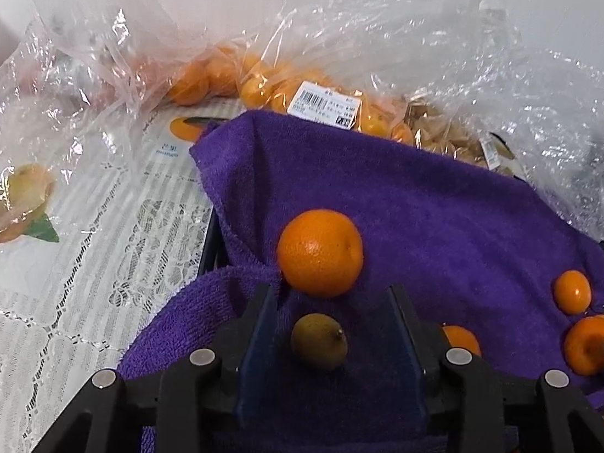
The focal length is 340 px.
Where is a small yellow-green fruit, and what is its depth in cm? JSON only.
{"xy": [319, 342], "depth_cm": 12.8}
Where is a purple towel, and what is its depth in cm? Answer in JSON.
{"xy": [445, 210], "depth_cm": 26.2}
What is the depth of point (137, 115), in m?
0.21
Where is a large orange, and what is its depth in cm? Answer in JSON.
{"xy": [320, 253], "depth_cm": 14.8}
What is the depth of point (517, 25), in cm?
35.2
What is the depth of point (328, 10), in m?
0.29
